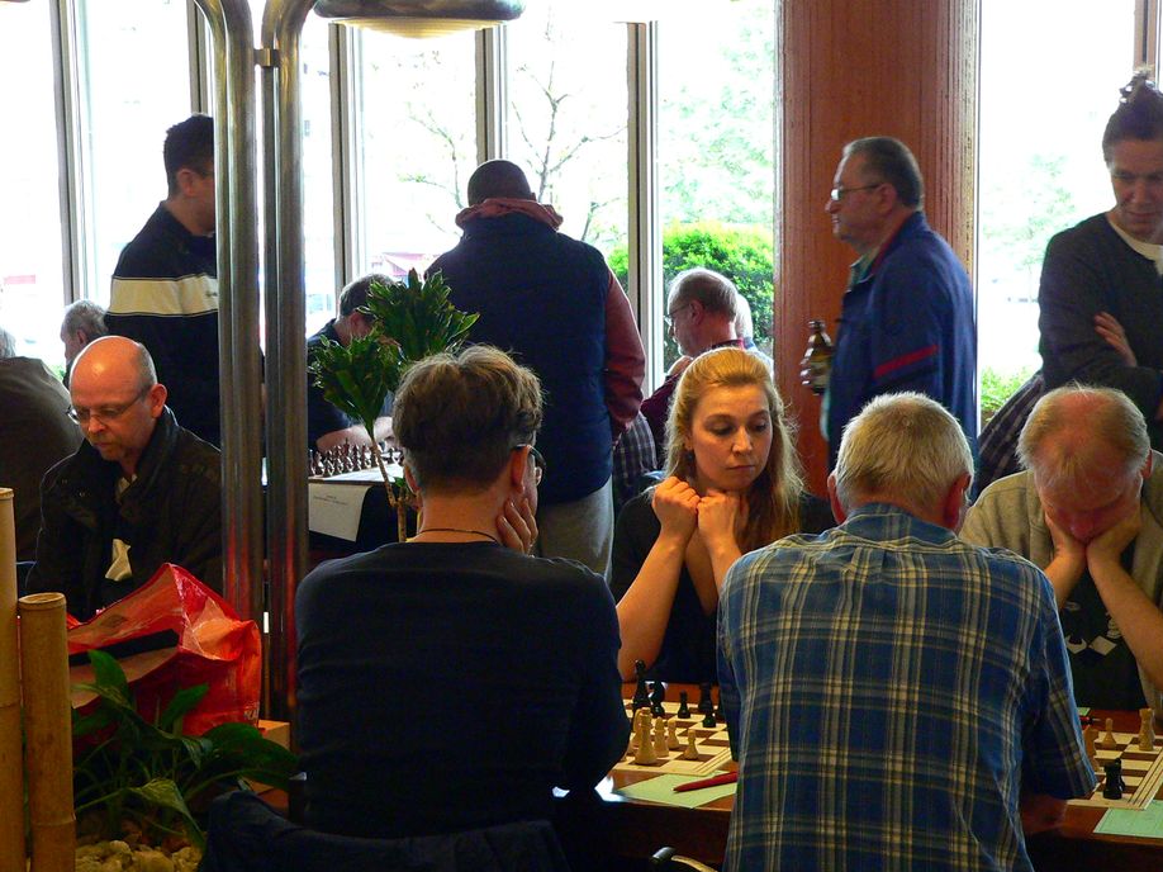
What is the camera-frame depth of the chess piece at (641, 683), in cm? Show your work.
Opposite edges: (641, 660), (641, 708)
Real span across the view ≈ 8.3 cm
Span in pixels = 708 − 660 = 48 px
Focal length ≈ 2470 px
Distance from the camera = focal length × real span ÷ span in pixels = 2470 × 8.3 ÷ 48 = 427.1 cm
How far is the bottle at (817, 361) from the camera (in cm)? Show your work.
Opposite edges: (822, 321), (812, 391)
Real span across the view ≈ 16.8 cm
Span in pixels = √((822 − 812)² + (391 − 321)²) = 71 px
Distance from the camera = focal length × real span ÷ span in pixels = 2470 × 16.8 ÷ 71 = 584.5 cm
